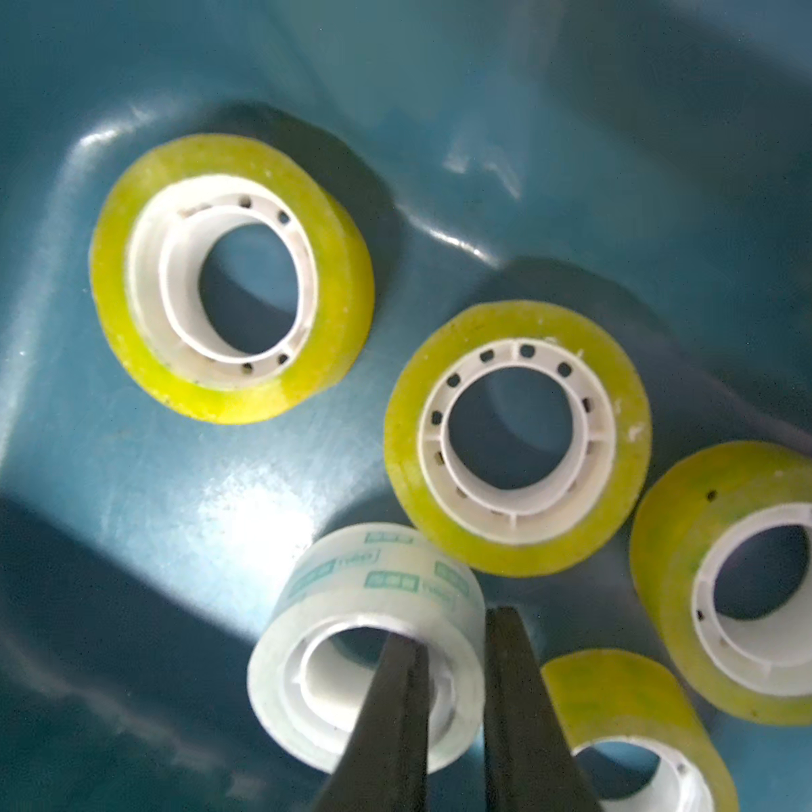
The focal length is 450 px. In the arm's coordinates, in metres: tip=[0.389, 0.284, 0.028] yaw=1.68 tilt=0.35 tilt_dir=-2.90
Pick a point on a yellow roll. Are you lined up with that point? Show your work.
Yellow roll: pixel (524, 531)
Going straight down, the gripper lands at: (456, 652)
Error right in the image ≈ 0.013 m
Error up in the image ≈ 0.028 m
Image right, in the arm's axes = (cos(yaw), sin(yaw)) = (cos(1.68), sin(1.68)) = (-0.109, 0.994)
Image up, in the arm's axes = (-sin(yaw), cos(yaw)) = (-0.994, -0.109)
Move = error right * image right + error up * image up = 0.013 * (-0.109, 0.994) + 0.028 * (-0.994, -0.109) = (-0.029, 0.010) m
Goal = tip + move = (0.389, 0.284) + (-0.029, 0.010) = (0.360, 0.294) m
Distance to move = sqrt((-0.029)^2 + 0.010^2) = 0.031 m
Lined up (within 0.02 m)? 0.031 >= 0.02, so no
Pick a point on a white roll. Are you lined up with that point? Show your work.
White roll: pixel (371, 576)
Going straight down, the gripper lands at: (456, 652)
Error right in the image ≈ -0.017 m
Error up in the image ≈ 0.019 m
Image right, in the arm's axes = (cos(yaw), sin(yaw)) = (cos(1.68), sin(1.68)) = (-0.109, 0.994)
Image up, in the arm's axes = (-sin(yaw), cos(yaw)) = (-0.994, -0.109)
Move = error right * image right + error up * image up = -0.017 * (-0.109, 0.994) + 0.019 * (-0.994, -0.109) = (-0.017, -0.019) m
Goal = tip + move = (0.389, 0.284) + (-0.017, -0.019) = (0.372, 0.265) m
Distance to move = sqrt((-0.017)^2 + (-0.019)^2) = 0.025 m
Lined up (within 0.02 m)? 0.025 >= 0.02, so no
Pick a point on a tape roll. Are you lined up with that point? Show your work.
Tape roll: pixel (208, 184)
Going straight down, the gripper lands at: (456, 652)
Error right in the image ≈ -0.046 m
Error up in the image ≈ 0.088 m
Image right, in the arm's axes = (cos(yaw), sin(yaw)) = (cos(1.68), sin(1.68)) = (-0.109, 0.994)
Image up, in the arm's axes = (-sin(yaw), cos(yaw)) = (-0.994, -0.109)
Move = error right * image right + error up * image up = -0.046 * (-0.109, 0.994) + 0.088 * (-0.994, -0.109) = (-0.082, -0.055) m
Goal = tip + move = (0.389, 0.284) + (-0.082, -0.055) = (0.307, 0.229) m
Distance to move = sqrt((-0.082)^2 + (-0.055)^2) = 0.099 m
Lined up (within 0.02 m)? 0.099 >= 0.02, so no
